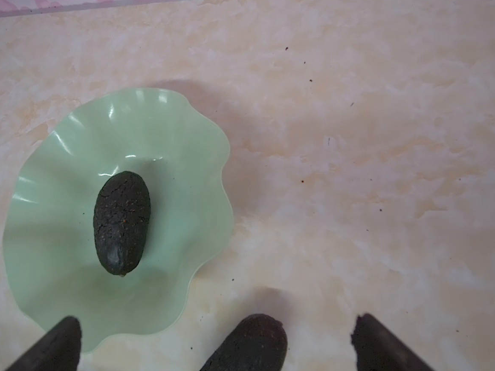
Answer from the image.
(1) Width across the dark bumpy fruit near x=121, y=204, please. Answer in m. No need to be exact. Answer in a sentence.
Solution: The dark bumpy fruit near x=121, y=204 is approximately 0.05 metres in width.
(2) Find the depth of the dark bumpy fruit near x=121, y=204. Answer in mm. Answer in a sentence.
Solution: From the lens, the dark bumpy fruit near x=121, y=204 is about 264 millimetres away.
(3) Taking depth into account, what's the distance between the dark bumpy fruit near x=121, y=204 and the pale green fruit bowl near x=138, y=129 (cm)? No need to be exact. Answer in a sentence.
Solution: The distance from the dark bumpy fruit near x=121, y=204 to the pale green fruit bowl near x=138, y=129 is 9 centimetres.
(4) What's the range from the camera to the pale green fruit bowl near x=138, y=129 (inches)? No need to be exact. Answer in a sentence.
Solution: From where the picture was taken, the pale green fruit bowl near x=138, y=129 is about 12 inches away.
